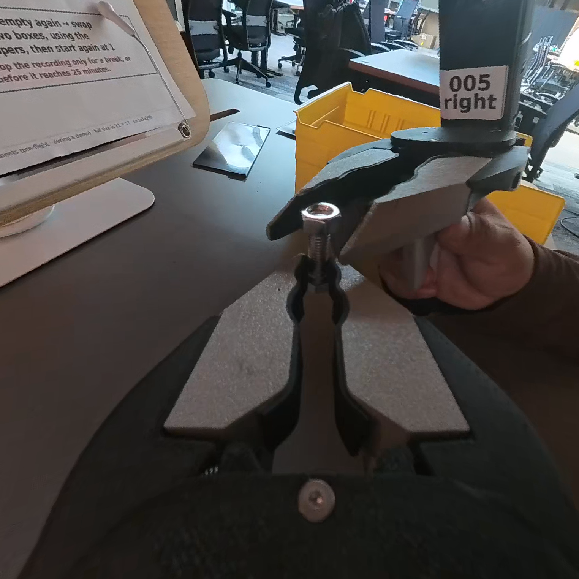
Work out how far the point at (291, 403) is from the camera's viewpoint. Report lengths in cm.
7.5 centimeters.
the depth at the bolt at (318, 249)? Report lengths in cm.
13.1 centimeters.
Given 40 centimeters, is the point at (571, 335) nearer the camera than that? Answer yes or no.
Yes.
